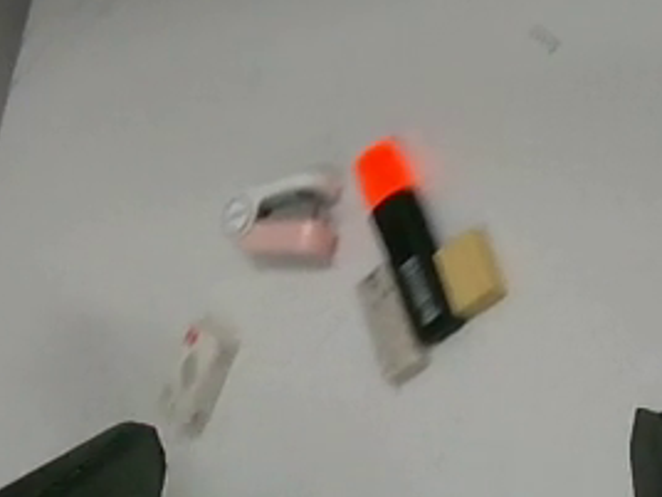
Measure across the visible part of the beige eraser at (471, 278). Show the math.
Physical span ~ 3.5 cm
Endpoints: (458, 237), (482, 309)
Span in the image = sqrt((482 - 458)**2 + (309 - 237)**2) = 76 px
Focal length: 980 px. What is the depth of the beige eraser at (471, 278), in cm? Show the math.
Distance = focal length * physical span / span in the image = 980 * 3.5 / 76 = 45.1 cm
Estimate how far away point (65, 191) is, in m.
0.681
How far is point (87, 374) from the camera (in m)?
0.613
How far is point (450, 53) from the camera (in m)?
0.480
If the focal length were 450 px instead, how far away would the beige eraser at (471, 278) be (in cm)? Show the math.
Distance = focal length * physical span / span in the image = 450 * 3.5 / 76 = 20.7 cm
